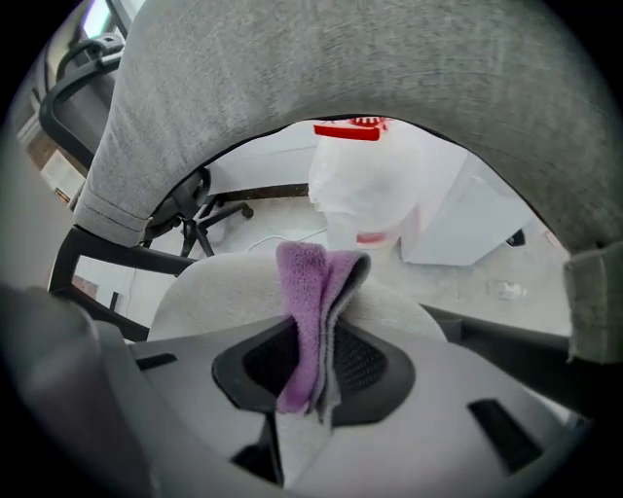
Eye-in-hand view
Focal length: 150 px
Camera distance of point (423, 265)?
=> roughly 51.9 cm
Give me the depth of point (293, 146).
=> roughly 59.4 cm
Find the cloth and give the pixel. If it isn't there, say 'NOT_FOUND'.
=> (309, 322)
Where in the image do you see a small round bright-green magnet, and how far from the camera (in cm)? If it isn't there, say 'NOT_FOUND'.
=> NOT_FOUND
